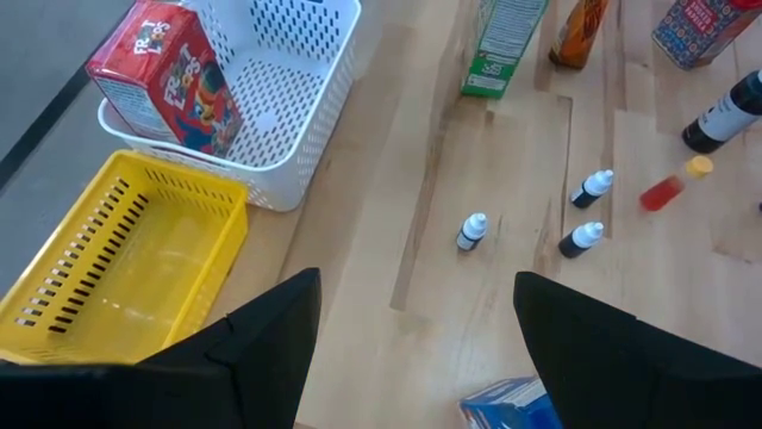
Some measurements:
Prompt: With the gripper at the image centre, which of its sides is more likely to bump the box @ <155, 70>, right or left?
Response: left

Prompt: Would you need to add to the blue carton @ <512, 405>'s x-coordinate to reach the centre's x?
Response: no

